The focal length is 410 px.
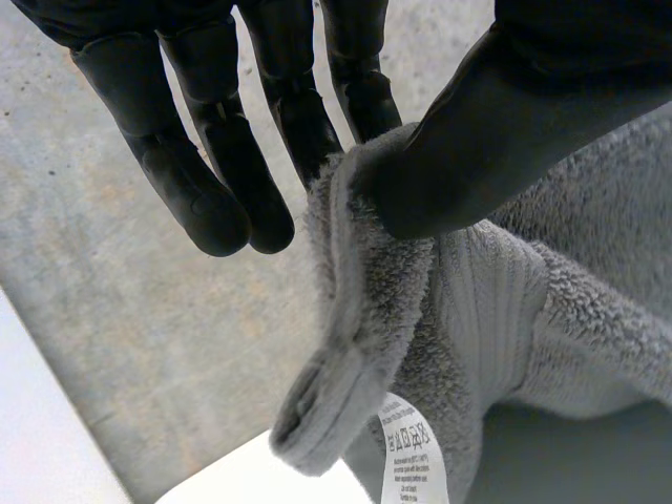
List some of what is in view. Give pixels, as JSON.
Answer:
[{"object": "small label", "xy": [412, 455]}]

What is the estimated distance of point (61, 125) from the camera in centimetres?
53.3

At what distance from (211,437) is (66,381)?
0.211 m

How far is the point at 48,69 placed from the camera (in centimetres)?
52.8

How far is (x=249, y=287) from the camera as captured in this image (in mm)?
610

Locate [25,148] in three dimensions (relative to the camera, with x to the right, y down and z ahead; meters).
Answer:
(-0.399, -0.137, 0.524)

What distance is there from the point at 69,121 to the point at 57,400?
364 millimetres

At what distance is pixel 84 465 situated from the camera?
50.4cm

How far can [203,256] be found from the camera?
1.952ft

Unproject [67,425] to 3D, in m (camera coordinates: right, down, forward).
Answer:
(-0.341, 0.216, 0.517)

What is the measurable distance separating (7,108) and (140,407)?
42.9cm

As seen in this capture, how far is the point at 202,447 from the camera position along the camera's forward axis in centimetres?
59.4

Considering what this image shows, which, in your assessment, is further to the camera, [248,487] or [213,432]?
[213,432]

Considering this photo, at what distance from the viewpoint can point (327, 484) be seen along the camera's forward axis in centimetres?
41.4

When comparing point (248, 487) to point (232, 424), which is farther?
point (232, 424)

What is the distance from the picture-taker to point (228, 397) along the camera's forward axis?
60.3 cm

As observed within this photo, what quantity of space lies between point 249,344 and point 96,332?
20.9 cm
